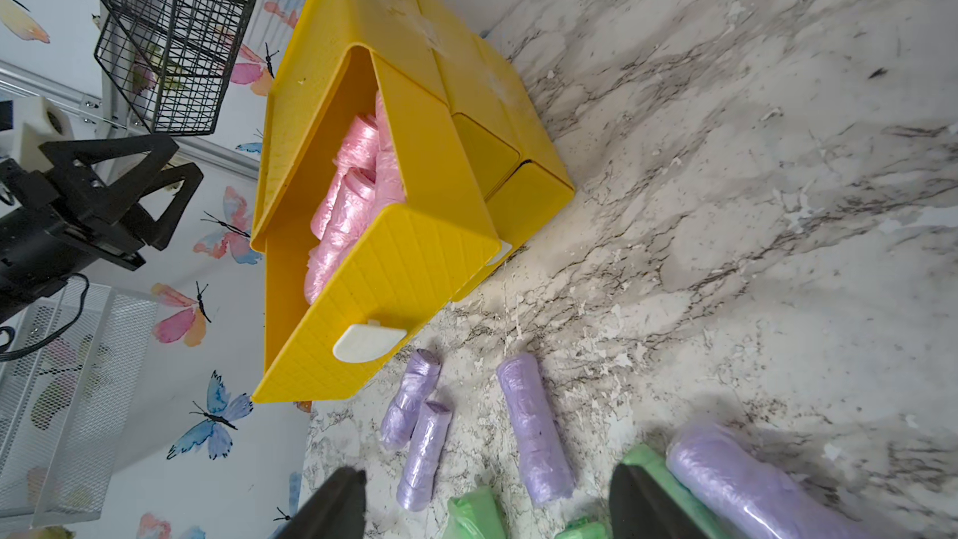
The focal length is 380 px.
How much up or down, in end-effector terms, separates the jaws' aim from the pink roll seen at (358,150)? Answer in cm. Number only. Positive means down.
-3.7
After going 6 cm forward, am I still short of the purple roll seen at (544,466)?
Yes
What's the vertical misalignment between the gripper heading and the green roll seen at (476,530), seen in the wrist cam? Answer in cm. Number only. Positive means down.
23.1
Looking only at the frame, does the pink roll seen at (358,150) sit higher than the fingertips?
Yes
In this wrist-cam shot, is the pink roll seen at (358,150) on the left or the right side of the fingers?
left
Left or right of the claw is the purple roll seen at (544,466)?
right
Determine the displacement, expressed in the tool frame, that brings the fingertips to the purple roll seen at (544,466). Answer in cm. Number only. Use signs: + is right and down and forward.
(4.9, 16.2, 13.5)
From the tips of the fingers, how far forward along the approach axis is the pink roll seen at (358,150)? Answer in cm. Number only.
22.6
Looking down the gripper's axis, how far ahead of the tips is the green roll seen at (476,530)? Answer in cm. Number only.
13.2
